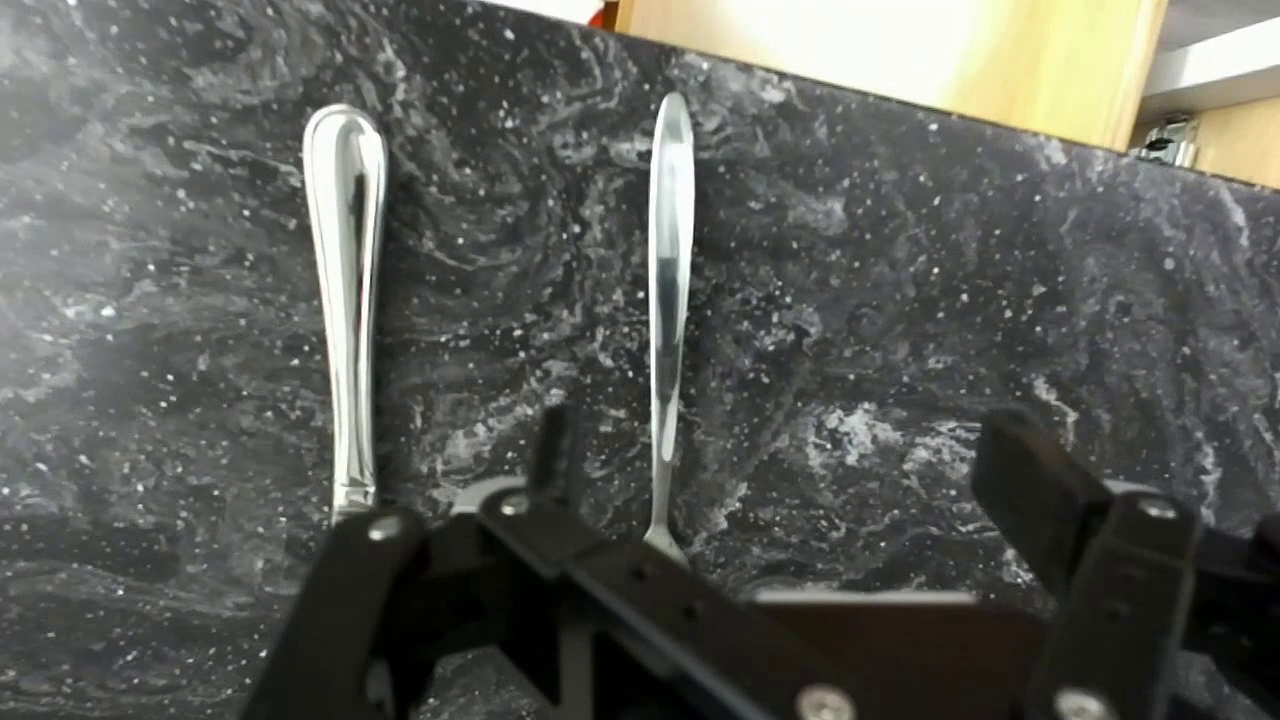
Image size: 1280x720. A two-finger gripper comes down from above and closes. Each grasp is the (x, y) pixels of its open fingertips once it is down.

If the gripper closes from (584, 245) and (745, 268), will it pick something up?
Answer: Yes

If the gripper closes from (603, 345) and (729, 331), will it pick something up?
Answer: Yes

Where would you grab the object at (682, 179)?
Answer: [[609, 231], [725, 232]]

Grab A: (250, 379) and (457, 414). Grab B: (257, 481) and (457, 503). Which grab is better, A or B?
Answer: A

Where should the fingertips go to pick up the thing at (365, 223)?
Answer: [[281, 294], [434, 255]]

